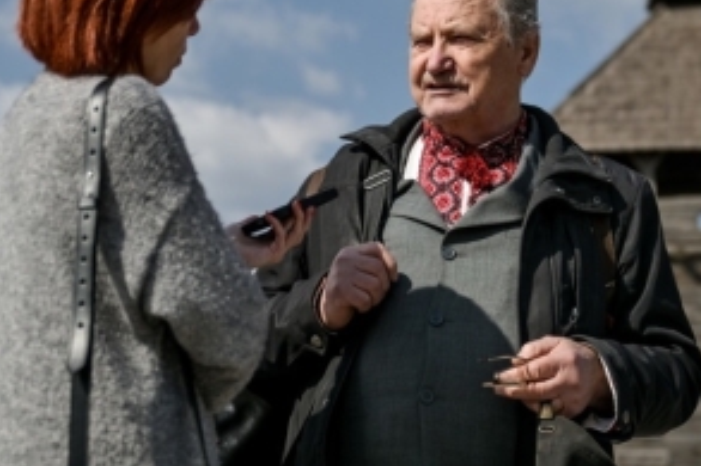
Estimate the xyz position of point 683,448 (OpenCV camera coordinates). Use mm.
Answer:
(4709, 3042, 22987)

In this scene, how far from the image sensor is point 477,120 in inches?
129

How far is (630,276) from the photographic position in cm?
317

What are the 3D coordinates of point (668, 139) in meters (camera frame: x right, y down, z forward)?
(4.71, -1.38, 23.74)

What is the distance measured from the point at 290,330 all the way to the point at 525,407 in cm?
47

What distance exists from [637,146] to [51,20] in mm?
21945

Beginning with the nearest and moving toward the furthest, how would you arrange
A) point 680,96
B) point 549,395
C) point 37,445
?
1. point 37,445
2. point 549,395
3. point 680,96

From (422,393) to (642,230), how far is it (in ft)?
1.82

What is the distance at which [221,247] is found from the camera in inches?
89.9

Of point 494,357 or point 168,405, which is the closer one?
point 168,405

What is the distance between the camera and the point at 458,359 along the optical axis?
3.07m

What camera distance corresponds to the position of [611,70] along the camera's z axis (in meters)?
25.2

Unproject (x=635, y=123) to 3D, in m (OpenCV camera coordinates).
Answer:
(4.28, -1.66, 24.13)

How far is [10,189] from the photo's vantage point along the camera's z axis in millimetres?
2289

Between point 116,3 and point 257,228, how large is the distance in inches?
22.9

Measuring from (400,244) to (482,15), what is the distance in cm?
49

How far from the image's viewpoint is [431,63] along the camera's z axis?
3.22m

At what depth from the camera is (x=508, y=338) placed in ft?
10.1

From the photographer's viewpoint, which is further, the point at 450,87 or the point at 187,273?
the point at 450,87

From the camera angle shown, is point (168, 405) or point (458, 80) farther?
point (458, 80)

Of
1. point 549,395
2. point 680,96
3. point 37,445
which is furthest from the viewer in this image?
point 680,96

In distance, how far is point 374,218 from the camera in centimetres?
326

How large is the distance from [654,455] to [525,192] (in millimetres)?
20413
